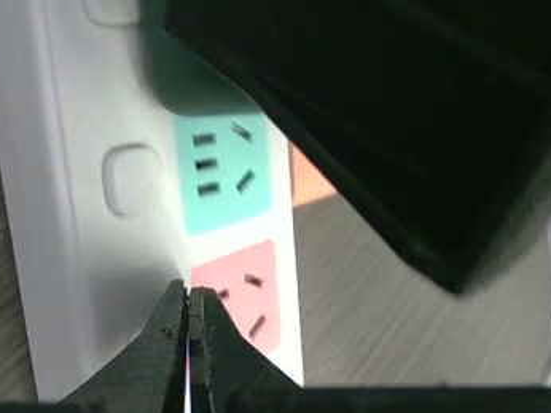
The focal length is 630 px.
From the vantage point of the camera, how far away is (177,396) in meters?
0.081

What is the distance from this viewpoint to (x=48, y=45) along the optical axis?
0.400ft

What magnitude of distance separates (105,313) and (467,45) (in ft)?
0.309

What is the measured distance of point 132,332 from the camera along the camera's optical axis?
0.142 meters

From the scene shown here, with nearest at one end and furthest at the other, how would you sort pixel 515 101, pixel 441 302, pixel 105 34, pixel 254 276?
pixel 515 101 < pixel 105 34 < pixel 254 276 < pixel 441 302

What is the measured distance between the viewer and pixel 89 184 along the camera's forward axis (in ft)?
0.428

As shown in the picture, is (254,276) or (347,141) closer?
(347,141)

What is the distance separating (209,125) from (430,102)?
0.082 metres

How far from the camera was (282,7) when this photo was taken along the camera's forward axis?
3.86 inches

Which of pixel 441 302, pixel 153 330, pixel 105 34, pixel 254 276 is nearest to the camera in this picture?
pixel 153 330

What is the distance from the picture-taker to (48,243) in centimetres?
13.3

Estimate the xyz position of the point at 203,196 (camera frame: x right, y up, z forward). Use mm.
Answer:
(-18, 2, 156)

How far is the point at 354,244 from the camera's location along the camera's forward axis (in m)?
0.273

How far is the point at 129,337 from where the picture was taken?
0.142 meters

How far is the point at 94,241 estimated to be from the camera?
0.133 meters

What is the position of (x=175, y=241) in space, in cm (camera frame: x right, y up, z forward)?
(-2.4, -0.9, 15.1)

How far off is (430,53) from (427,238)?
24 millimetres

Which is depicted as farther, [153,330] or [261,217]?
[261,217]

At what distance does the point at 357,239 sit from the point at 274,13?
18.4cm

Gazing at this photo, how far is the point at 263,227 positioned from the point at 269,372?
8.6cm

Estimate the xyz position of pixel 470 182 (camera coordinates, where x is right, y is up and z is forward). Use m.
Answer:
(0.024, 0.003, 0.080)

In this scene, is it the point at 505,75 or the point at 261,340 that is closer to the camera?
the point at 505,75

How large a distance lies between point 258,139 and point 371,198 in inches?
3.63
